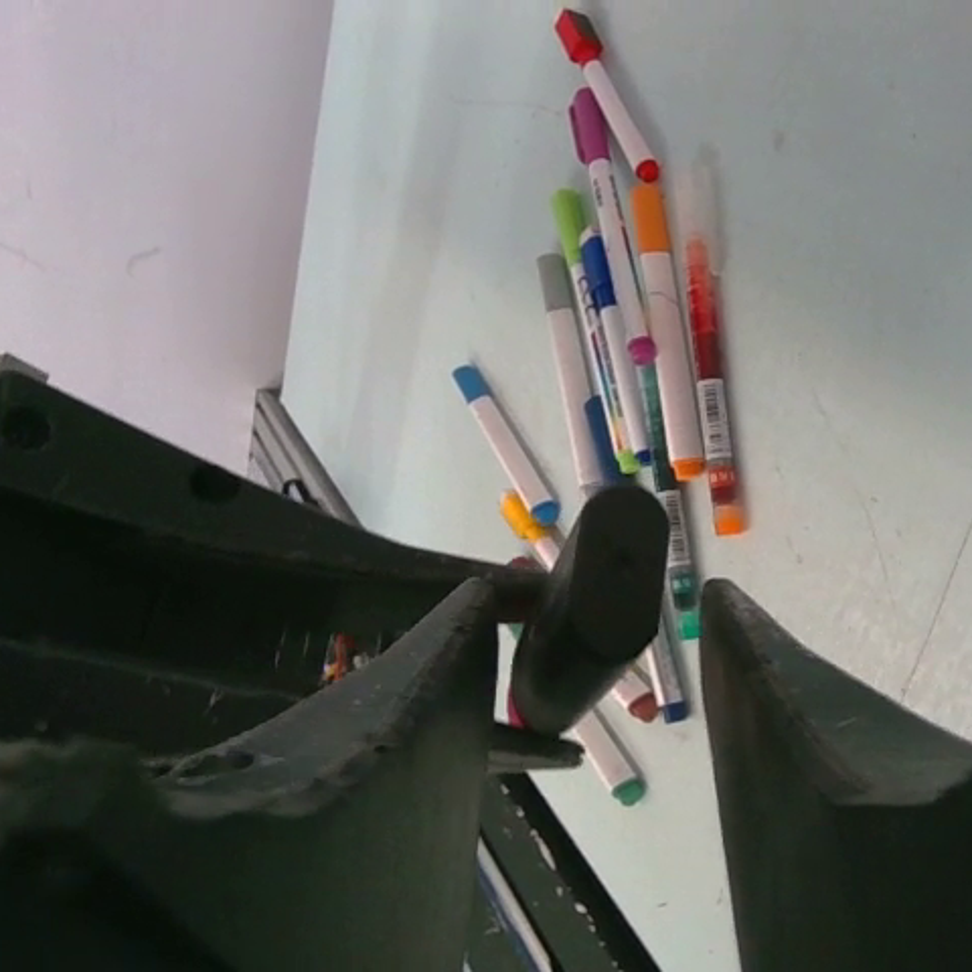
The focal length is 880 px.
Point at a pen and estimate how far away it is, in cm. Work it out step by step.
Location: (697, 193)
Opposite edges: (692, 172), (729, 532)
Span in pixels = sqrt((729 - 692)**2 + (532 - 172)**2) = 362 px
Actual span ~ 14.3 cm
Distance from the camera = focal length * actual span / span in pixels = 880 * 14.3 / 362 = 34.8 cm
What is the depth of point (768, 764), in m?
0.081
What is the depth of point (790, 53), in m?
0.300
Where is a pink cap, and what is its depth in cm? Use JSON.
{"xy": [584, 110], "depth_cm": 38.5}
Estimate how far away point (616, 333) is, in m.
0.372
